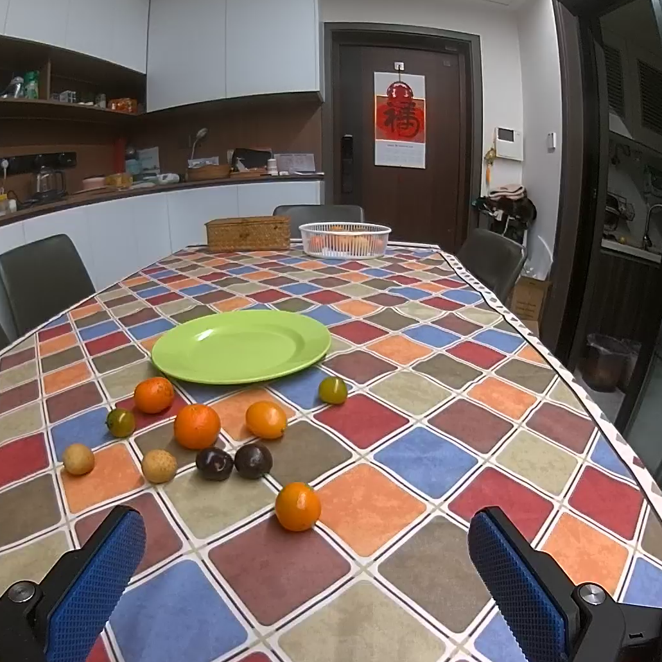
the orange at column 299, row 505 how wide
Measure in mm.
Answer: 29
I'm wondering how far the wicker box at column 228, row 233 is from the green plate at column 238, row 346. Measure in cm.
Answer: 75.9
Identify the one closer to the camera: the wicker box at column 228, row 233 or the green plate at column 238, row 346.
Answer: green plate
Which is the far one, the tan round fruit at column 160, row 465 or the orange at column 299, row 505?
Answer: tan round fruit
